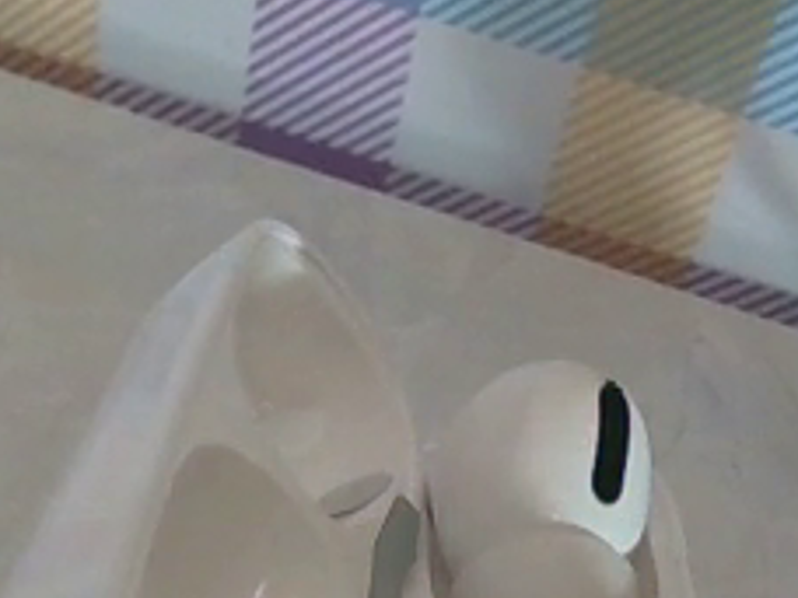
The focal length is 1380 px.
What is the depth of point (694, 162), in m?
0.727
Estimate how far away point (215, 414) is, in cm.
7.5
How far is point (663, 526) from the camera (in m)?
0.094
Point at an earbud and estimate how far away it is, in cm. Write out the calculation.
Position in the image: (537, 473)
Edge pixels: (432, 508), (645, 508)
Apparent size = 645 - 432 = 213 px
Real size ~ 1.4 cm
Depth = focal length * real size / apparent size = 1380 * 1.4 / 213 = 9.1 cm
